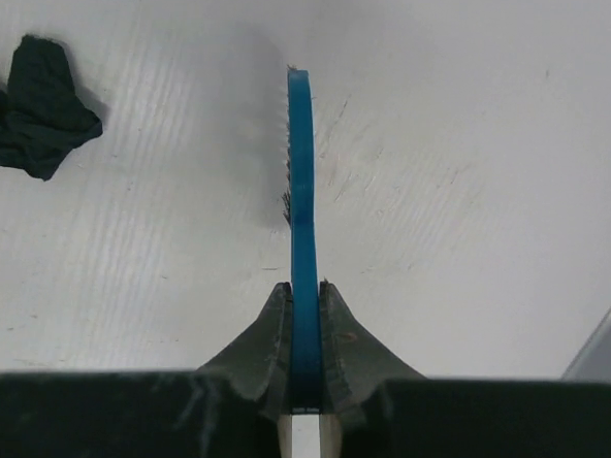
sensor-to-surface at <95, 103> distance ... 231mm
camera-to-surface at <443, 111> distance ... 266mm
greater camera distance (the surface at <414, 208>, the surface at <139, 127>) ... the surface at <414, 208>
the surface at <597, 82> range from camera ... 275mm
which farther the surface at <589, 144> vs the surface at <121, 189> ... the surface at <589, 144>
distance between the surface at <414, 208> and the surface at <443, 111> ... 62mm
